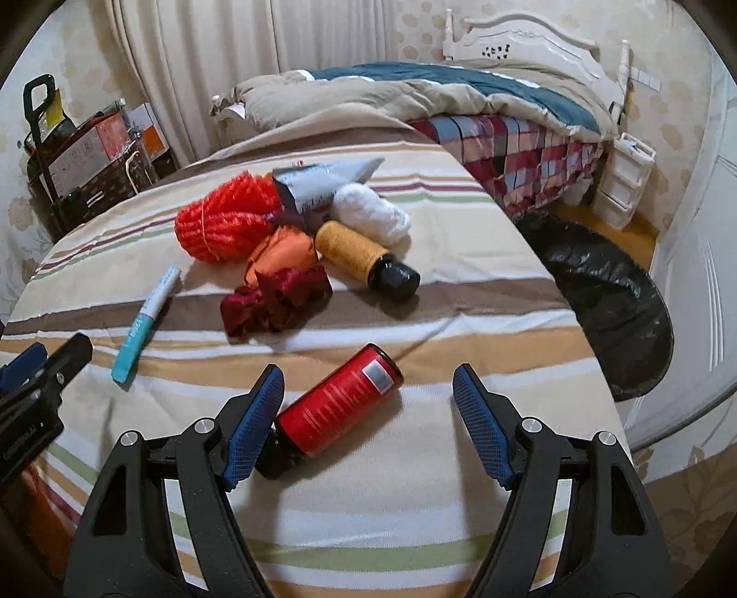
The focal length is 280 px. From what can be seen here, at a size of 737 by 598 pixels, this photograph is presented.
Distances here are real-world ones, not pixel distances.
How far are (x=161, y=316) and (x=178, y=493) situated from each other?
0.12 meters

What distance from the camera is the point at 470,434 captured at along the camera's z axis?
9.0 centimetres

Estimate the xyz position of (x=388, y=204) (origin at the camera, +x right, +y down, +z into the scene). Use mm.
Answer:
(12, -62, 183)

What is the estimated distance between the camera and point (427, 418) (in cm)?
11.6

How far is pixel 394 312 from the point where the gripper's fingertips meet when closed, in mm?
40

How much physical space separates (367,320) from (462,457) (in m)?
0.09

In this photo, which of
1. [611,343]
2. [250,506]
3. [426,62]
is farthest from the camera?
[426,62]

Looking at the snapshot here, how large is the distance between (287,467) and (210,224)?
6.06 inches

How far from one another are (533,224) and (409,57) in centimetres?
259.5

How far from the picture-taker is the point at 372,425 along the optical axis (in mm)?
116

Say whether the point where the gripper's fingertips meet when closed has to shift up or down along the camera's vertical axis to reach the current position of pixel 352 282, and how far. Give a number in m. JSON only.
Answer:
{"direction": "up", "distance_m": 0.045}

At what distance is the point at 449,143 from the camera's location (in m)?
0.50

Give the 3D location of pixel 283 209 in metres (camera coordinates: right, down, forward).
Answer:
(-0.060, -0.061, 0.186)

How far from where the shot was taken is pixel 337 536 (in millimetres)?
84

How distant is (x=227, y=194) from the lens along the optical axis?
16.7cm

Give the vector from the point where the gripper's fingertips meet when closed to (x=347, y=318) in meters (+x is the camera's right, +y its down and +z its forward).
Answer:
(-0.013, -0.025, 0.025)

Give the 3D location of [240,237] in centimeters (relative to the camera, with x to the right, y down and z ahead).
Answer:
(-8.3, -3.8, 16.6)

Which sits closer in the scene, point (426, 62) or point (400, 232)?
point (400, 232)

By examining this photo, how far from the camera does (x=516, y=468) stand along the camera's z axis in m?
0.06

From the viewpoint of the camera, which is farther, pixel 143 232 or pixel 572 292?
pixel 572 292

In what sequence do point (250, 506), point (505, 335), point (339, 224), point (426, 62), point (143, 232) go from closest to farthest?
point (250, 506), point (505, 335), point (339, 224), point (143, 232), point (426, 62)

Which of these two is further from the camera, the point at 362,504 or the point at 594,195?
the point at 594,195

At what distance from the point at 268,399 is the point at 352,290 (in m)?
0.09

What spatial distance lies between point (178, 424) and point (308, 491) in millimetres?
79

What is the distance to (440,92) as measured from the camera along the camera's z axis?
433 mm

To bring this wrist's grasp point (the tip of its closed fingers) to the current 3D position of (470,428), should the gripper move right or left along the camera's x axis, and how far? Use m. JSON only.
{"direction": "right", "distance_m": 0.036}

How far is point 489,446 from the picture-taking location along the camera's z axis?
0.07 m
